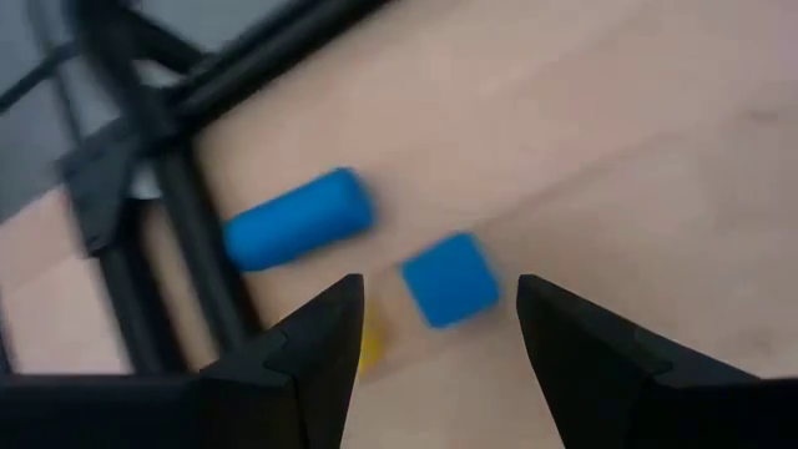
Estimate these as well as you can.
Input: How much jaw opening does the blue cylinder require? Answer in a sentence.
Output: The blue cylinder measures 2.7 centimetres across.
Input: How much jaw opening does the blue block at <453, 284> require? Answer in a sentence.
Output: The blue block at <453, 284> measures 3.0 centimetres across.
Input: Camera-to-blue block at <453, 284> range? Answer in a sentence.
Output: The photo places the blue block at <453, 284> at a depth of 15.0 centimetres.
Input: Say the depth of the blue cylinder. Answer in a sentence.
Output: From the viewpoint of this photo, the blue cylinder is 17.1 centimetres away.
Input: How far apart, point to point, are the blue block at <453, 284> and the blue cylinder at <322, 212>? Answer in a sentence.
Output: The 3D distance between the blue block at <453, 284> and the blue cylinder at <322, 212> comes to 6.3 centimetres.
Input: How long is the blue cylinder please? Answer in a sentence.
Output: The longest visible dimension of the blue cylinder is 6.8 centimetres.
